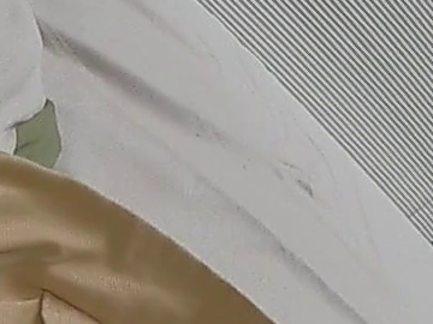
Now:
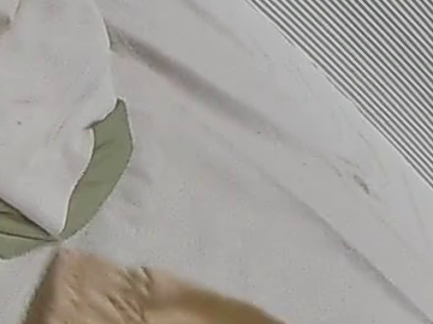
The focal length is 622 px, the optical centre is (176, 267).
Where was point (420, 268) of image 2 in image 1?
[362, 272]
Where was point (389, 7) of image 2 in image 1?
[344, 13]
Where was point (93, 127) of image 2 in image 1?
[17, 127]
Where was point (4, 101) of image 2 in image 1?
out of view
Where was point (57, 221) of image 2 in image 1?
out of view
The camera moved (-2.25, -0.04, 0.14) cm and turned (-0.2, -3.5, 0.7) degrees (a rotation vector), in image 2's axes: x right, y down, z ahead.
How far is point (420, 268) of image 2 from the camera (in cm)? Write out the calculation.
Match in image 1: (362, 272)
Lens distortion: too large to triangulate
Estimated depth ≈ 67.3 cm
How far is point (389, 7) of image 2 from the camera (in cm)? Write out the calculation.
Match in image 1: (344, 13)
Lens distortion: too large to triangulate
Estimated depth ≈ 112.5 cm
